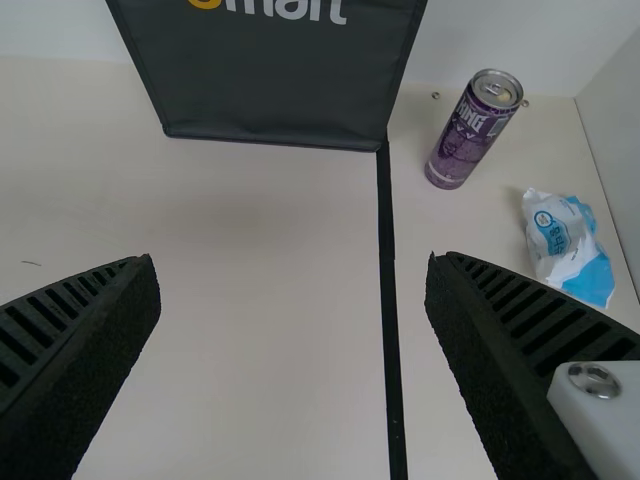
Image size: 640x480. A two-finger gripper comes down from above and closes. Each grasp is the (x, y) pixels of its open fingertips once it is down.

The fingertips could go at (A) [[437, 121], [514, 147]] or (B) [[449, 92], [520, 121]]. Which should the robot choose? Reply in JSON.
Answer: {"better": "B", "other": "slips"}

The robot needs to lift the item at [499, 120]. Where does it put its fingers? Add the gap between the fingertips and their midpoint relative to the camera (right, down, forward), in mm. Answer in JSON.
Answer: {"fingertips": [[451, 93], [516, 127]], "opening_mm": 79, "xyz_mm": [178, -142, 427]}

